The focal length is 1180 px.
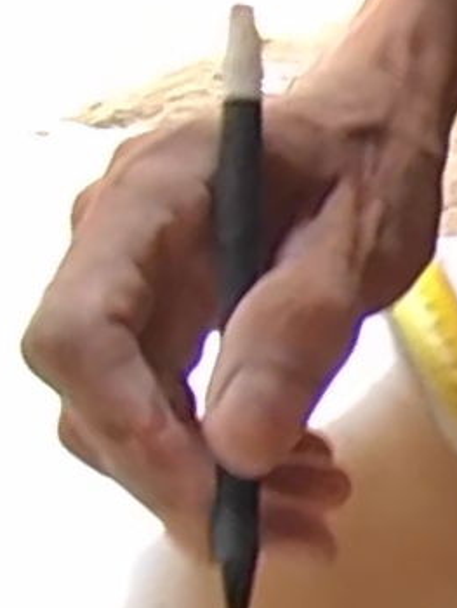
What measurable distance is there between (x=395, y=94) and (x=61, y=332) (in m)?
0.119

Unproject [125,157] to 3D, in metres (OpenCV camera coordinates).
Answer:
(-0.022, -0.031, 0.251)

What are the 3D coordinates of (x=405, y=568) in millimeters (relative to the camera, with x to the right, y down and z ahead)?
(48, 72, 321)

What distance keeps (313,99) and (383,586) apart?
0.430 feet

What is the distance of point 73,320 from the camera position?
8.95 inches

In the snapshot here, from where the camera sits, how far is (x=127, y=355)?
9.08 inches

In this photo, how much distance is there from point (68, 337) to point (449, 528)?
149 millimetres

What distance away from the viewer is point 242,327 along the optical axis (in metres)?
0.232

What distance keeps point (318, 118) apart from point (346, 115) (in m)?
0.010

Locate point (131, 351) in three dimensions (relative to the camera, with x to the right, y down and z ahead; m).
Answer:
(-0.019, 0.009, 0.231)

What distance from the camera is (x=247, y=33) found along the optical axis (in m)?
0.253

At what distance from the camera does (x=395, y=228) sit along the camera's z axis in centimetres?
26.8

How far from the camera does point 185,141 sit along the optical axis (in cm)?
25.4

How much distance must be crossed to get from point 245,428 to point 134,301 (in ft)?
0.119

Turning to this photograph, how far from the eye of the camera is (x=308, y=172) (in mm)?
263

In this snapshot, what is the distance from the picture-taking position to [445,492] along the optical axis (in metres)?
0.334

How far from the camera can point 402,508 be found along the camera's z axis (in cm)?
33.1
